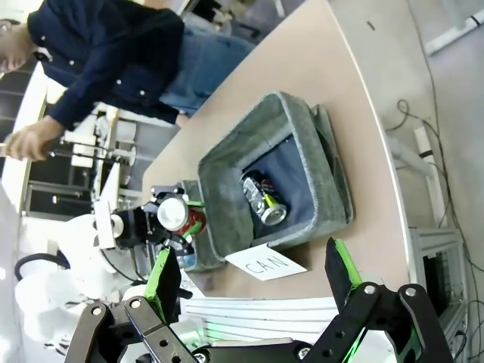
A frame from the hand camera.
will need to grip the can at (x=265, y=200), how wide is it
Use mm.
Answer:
55 mm
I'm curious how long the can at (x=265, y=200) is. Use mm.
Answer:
115 mm
